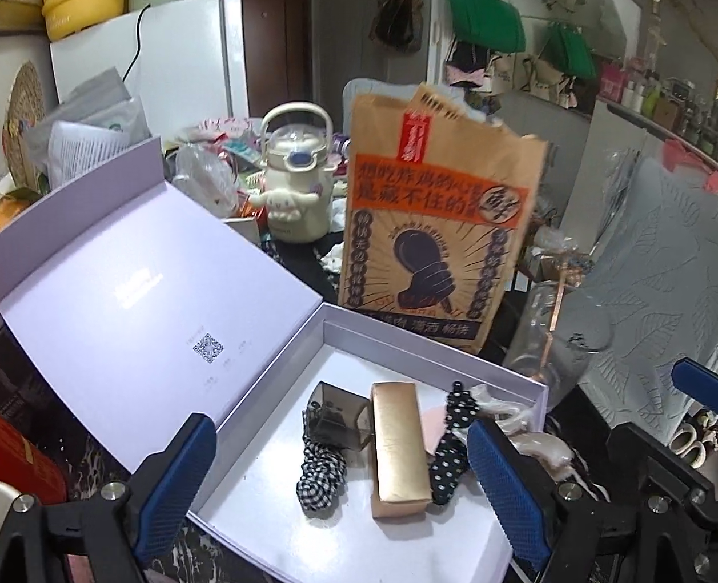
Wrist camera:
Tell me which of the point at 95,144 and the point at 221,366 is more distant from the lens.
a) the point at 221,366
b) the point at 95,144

b)

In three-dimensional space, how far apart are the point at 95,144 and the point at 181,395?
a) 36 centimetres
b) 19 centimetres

a)

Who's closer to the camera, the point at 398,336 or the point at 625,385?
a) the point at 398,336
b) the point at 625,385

a)

